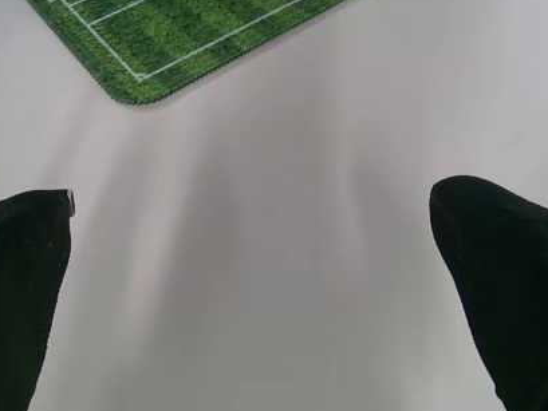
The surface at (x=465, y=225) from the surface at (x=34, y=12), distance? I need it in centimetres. 22.7
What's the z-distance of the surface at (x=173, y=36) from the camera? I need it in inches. 8.7
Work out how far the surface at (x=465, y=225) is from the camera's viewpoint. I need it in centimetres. 9.1
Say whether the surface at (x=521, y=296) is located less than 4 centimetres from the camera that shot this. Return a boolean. False
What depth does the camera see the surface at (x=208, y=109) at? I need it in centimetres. 19.7
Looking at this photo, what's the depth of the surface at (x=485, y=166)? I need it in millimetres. 176
